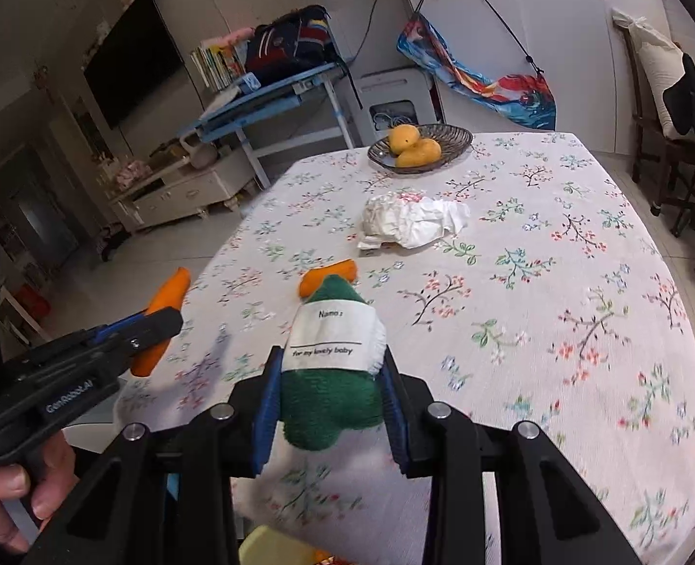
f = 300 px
Q1. How far back from the white label located at (332, 337) is the floral-clothed table located at (550, 345) along the optical axis? Answer in mm. Reply in plain English.
A1. 47 mm.

Q2. Let me know how far beyond the spot at pixel (416, 518) the spot at pixel (528, 203) sits along the viewing direction. Answer in mm. Reply in plain English.
A2. Depth difference is 142 mm.

Q3. What's the extra depth of the spot at pixel (120, 272) beyond the spot at pixel (569, 333)? Answer in mm. Reply in plain English.
A3. Just about 1646 mm.

Q4. Depth estimate for the spot at pixel (149, 89), please. Answer in mm. Reply in plain English.
A4. That's 1431 mm.

Q5. When you look at this picture and think about how far things are from the camera, which would you say is nearer, the spot at pixel (231, 157) or the spot at pixel (461, 378)? Reply in plain English.
A5. Going with the spot at pixel (461, 378).

Q6. What distance separates the white label located at (332, 337) from the floral-clothed table located at (550, 345)? Answer in mm. Reply in plain English.
A6. 141 mm

